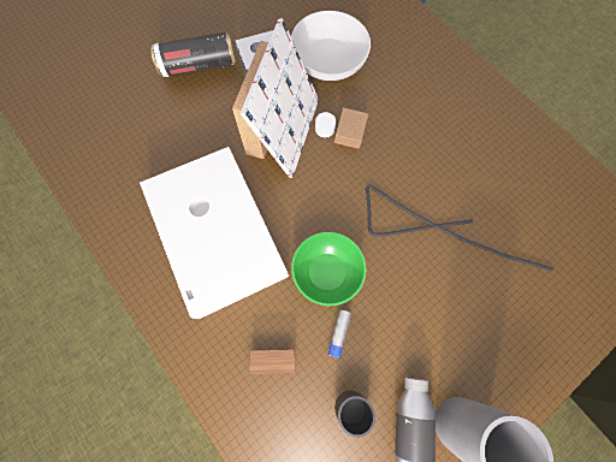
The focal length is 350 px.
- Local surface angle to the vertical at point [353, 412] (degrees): 90
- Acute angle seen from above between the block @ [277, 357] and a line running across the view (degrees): 2
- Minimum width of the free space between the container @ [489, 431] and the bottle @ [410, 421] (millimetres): 8
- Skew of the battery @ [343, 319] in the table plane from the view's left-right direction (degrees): 73
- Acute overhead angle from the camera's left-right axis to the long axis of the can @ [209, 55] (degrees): 13
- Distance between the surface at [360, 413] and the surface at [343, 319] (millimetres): 127
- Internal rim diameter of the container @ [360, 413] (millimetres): 40
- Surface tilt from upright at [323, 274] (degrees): 90
